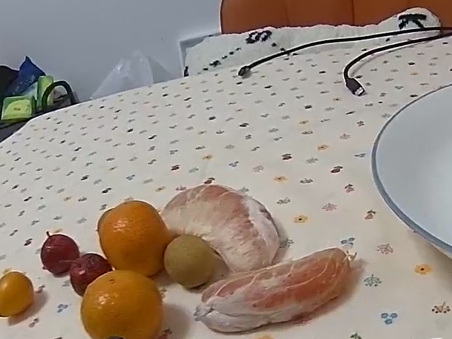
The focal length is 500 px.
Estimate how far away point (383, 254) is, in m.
0.24
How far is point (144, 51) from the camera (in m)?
1.78
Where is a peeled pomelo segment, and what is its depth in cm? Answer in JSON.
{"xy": [277, 294], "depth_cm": 21.1}
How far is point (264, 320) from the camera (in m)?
0.22
